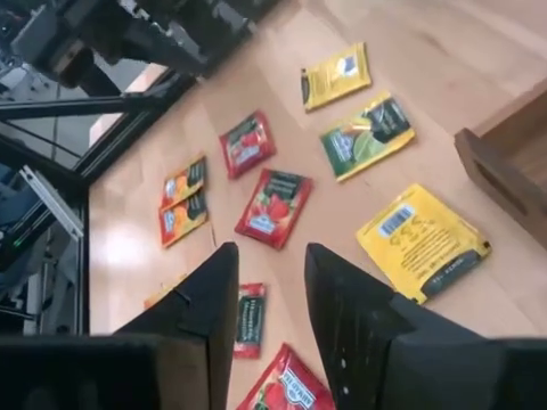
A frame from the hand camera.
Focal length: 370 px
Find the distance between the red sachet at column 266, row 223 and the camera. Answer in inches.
14.4
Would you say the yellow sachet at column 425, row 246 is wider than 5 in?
No
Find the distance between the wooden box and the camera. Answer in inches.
9.5
